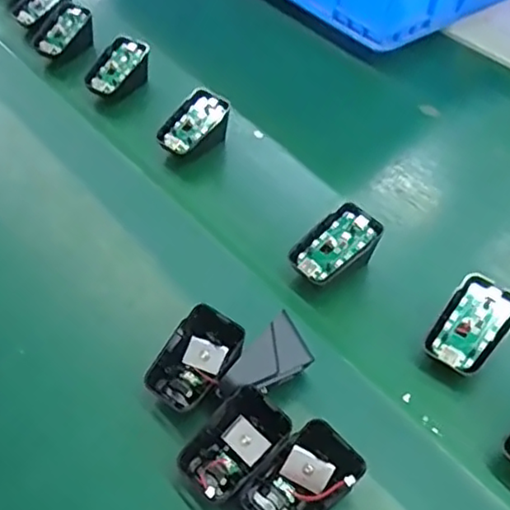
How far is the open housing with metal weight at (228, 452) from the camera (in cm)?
38.3
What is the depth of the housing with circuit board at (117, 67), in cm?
64.2
